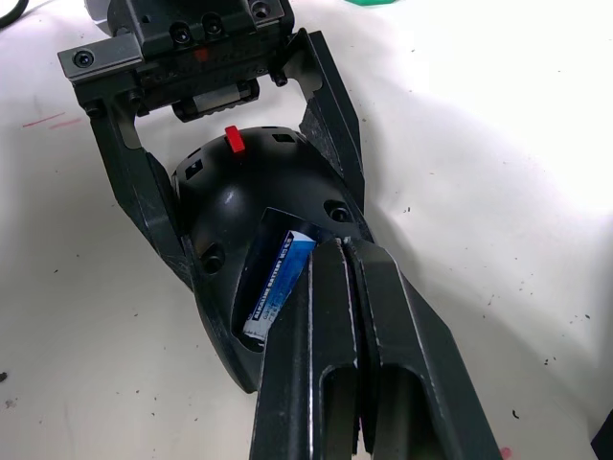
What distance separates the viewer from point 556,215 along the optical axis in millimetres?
136

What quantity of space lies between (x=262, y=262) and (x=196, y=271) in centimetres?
2.3

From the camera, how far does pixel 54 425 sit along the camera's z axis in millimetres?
110

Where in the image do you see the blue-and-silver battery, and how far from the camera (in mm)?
[278, 282], 107 mm

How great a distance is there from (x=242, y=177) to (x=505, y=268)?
0.092 m

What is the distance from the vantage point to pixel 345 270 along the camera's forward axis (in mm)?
78

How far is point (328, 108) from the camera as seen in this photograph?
0.142 metres

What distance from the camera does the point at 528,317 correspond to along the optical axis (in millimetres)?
116

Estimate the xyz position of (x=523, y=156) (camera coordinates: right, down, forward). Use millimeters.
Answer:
(89, -29, 152)

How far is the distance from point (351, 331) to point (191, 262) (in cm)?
7.2

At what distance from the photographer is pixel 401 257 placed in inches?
5.17

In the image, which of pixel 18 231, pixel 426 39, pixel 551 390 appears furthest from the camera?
pixel 426 39

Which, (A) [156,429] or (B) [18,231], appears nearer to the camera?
(A) [156,429]

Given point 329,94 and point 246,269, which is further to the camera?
point 329,94

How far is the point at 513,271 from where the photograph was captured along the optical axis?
0.411ft

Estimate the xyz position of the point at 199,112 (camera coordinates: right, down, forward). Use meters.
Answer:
(-0.046, -0.050, 0.165)

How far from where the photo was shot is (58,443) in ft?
0.353

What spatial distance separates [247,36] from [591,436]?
0.160 meters
